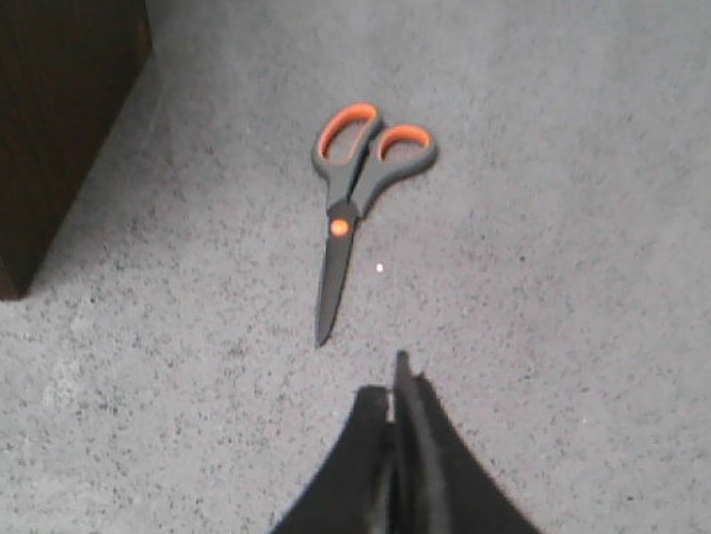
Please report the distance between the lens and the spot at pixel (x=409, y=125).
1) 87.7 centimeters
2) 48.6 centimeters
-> 2) 48.6 centimeters
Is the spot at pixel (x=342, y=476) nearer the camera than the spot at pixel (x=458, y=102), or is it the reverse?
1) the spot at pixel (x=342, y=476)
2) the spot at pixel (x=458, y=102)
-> 1) the spot at pixel (x=342, y=476)
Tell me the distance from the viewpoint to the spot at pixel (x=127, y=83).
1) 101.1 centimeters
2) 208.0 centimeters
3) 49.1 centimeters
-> 3) 49.1 centimeters
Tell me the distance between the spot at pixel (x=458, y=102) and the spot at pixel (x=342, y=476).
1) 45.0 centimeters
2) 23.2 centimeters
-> 1) 45.0 centimeters
